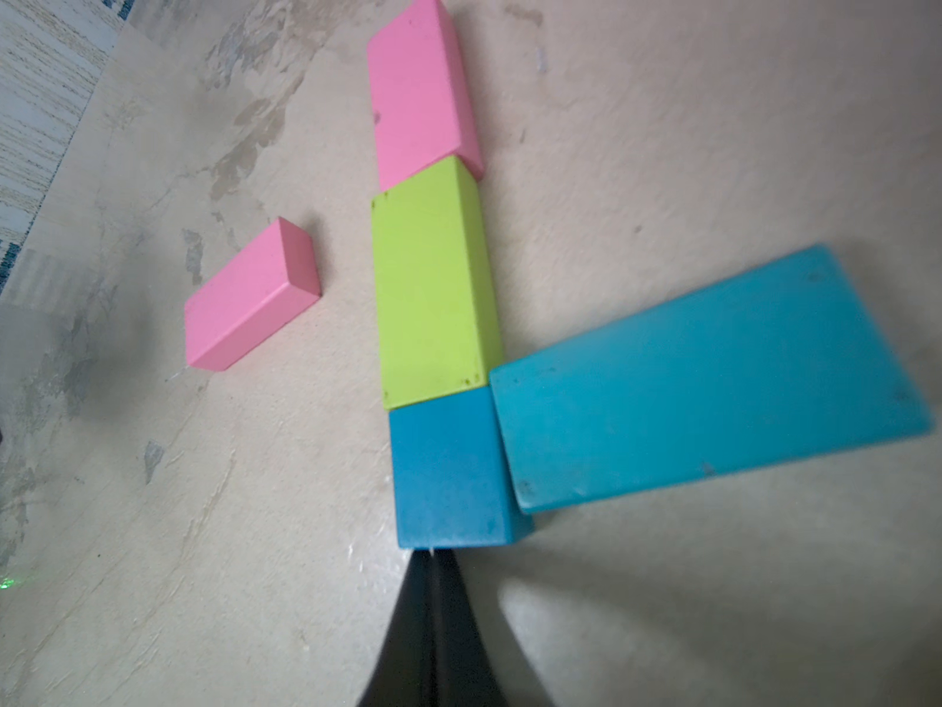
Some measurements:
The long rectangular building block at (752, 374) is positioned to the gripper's right.
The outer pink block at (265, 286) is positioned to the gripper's left.
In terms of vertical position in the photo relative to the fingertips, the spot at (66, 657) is further down.
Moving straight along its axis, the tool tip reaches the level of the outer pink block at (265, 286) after 2.8in.
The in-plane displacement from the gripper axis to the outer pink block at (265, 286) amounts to 2.4in left and 1.8in up.
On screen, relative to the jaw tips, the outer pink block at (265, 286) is higher.
